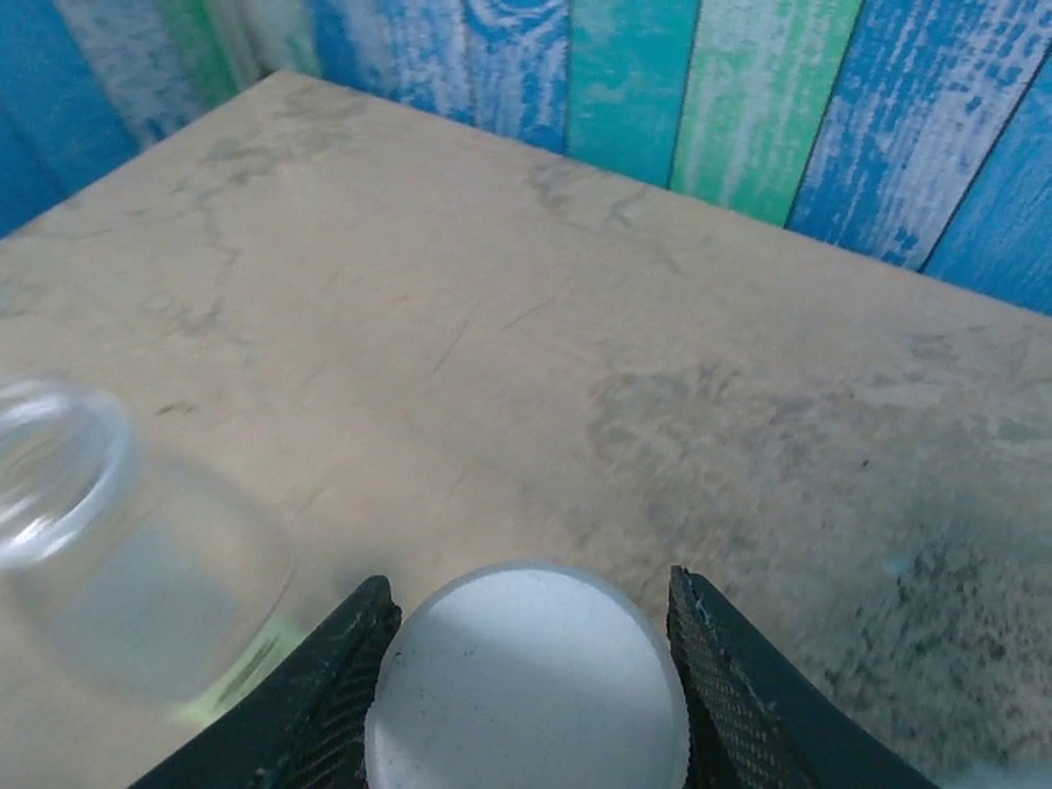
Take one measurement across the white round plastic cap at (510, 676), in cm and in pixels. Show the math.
Physical span ≈ 3.7 cm
Edge pixels: (380, 676), (676, 676)
Apparent span = 676 − 380 = 296 px
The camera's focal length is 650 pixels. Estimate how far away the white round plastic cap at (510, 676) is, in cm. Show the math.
Distance = focal length × physical span ÷ apparent span = 650 × 3.7 ÷ 296 = 8.1 cm
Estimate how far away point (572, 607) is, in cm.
8.3
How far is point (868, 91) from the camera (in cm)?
38.4
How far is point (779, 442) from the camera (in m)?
0.349
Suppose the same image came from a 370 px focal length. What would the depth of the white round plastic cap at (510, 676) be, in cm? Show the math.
Distance = focal length × physical span ÷ apparent span = 370 × 3.7 ÷ 296 = 4.6 cm
